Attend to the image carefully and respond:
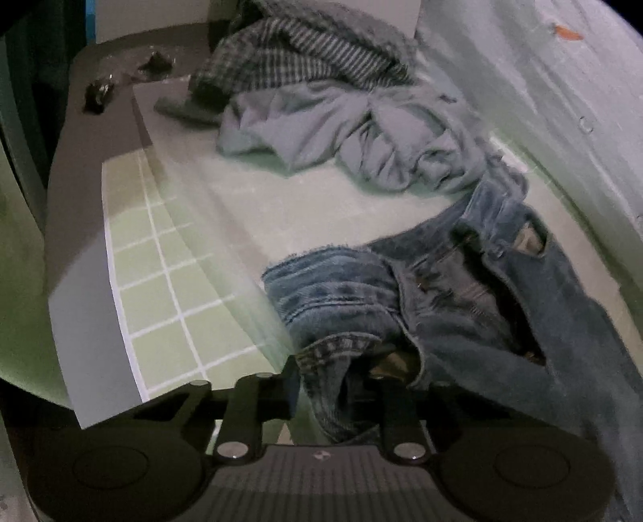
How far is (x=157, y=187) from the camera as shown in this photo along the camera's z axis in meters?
0.233

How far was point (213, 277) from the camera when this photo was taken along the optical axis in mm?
202

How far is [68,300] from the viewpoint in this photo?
0.164 metres

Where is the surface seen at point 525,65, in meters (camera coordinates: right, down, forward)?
(0.369, -0.393, 0.333)

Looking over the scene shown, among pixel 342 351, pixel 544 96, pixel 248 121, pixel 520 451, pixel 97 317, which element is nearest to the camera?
pixel 520 451

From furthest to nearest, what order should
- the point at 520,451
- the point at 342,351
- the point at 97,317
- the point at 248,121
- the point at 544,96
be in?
the point at 544,96 > the point at 248,121 > the point at 97,317 > the point at 342,351 > the point at 520,451

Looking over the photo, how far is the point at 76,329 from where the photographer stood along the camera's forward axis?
0.514 feet

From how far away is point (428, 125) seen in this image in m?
0.294

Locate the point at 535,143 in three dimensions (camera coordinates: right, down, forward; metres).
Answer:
(0.403, -0.263, 0.408)

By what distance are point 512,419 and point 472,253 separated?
222 millimetres

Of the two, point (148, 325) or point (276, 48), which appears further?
point (276, 48)

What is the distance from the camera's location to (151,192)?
0.752 feet

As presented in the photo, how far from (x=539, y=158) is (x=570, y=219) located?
0.425 ft

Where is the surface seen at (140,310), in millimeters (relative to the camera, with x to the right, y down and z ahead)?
(-123, 19, 177)

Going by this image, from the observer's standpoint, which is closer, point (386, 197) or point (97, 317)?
point (97, 317)

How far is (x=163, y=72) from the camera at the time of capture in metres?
0.340

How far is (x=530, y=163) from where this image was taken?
1.439 ft

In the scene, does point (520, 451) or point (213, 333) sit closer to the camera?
point (520, 451)

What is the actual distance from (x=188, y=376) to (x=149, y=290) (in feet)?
0.224

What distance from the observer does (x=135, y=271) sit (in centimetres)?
18.9

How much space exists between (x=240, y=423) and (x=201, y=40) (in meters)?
0.581

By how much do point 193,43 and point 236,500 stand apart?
0.591 meters

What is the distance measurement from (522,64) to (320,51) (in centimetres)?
38.8
